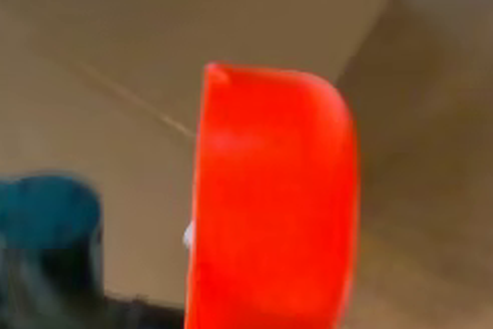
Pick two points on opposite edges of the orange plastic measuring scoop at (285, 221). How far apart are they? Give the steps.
True size ≈ 2.4 cm
Edge pixels: (196, 215), (356, 226)
Apparent size = sqrt((356 - 196)^2 + (226 - 215)^2) = 160 px
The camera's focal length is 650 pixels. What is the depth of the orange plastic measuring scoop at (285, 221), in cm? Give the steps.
Distance from the camera = focal length * true size / apparent size = 650 * 2.4 / 160 = 9.8 cm
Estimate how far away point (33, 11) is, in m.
0.968
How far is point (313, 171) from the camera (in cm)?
9.7
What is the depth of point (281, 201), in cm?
9.6
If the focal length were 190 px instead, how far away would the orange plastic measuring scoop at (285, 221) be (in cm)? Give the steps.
Distance from the camera = focal length * true size / apparent size = 190 * 2.4 / 160 = 2.9 cm
